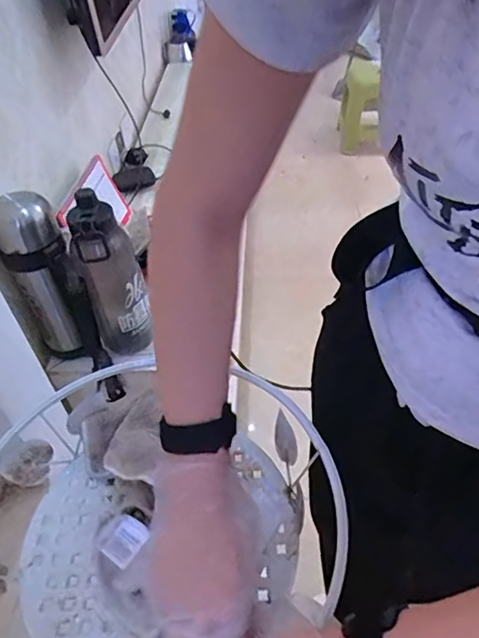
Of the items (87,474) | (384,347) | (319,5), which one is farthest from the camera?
(87,474)

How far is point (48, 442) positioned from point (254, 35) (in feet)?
1.431

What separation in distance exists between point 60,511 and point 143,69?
1660 millimetres

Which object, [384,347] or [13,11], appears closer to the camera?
[384,347]

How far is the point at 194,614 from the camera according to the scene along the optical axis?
1.182 ft

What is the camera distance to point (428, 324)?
14.53 inches

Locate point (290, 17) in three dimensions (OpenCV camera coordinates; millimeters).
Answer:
(23, -136, 230)

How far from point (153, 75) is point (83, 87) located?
2.441ft

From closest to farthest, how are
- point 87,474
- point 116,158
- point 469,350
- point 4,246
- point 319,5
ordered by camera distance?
point 319,5 < point 469,350 < point 87,474 < point 4,246 < point 116,158

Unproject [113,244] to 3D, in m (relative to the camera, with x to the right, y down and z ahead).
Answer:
(-0.215, -0.127, 0.868)

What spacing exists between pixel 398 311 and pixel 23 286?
70.0 centimetres

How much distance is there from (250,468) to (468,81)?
1.341ft

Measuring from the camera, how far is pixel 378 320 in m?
0.408

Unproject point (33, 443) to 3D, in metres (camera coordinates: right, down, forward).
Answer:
(-0.207, 0.125, 0.513)

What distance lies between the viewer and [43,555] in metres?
0.473

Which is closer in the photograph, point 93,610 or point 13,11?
point 93,610

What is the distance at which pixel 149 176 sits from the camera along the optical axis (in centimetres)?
162.2

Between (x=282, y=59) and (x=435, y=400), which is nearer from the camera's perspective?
(x=282, y=59)

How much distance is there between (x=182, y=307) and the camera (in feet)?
1.164

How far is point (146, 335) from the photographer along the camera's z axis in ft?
3.256

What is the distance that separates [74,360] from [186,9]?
196.3cm

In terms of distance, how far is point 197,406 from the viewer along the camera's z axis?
382 mm

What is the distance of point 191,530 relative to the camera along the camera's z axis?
1.247ft
